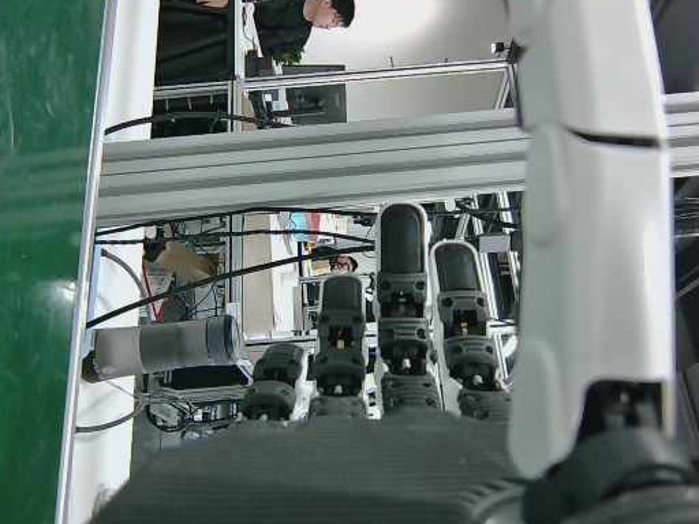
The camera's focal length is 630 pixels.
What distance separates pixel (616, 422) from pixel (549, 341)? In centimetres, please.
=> Approx. 1.1 cm.
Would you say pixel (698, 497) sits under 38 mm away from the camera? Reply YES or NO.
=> NO.
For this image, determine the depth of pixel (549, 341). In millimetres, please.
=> Approx. 74 mm.
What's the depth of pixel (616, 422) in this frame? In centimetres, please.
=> Approx. 7.1 cm.
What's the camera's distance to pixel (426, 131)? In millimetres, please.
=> Approx. 494 mm.
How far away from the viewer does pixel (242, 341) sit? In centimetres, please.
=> Approx. 110.7 cm.
